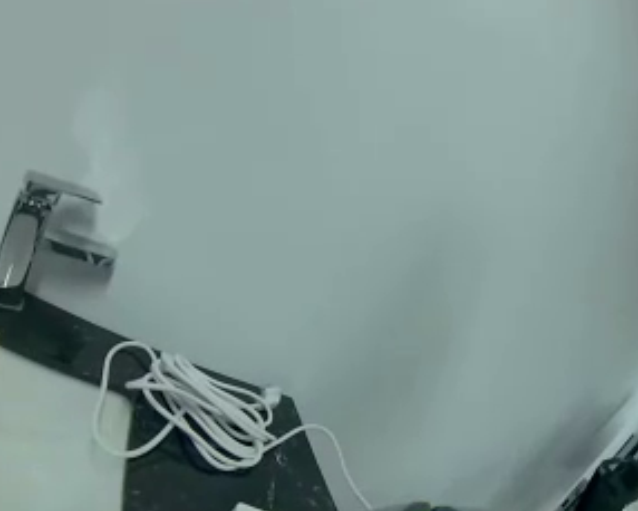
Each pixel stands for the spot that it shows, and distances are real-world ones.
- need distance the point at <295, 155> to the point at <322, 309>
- 37.6 centimeters.
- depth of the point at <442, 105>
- 79.8 centimeters.
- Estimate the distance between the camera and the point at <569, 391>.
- 152.0 centimeters.
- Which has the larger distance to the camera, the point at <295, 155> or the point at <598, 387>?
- The point at <598, 387>.
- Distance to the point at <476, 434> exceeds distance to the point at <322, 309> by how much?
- 42.5 centimeters.
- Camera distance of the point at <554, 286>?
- 115.5 centimeters.
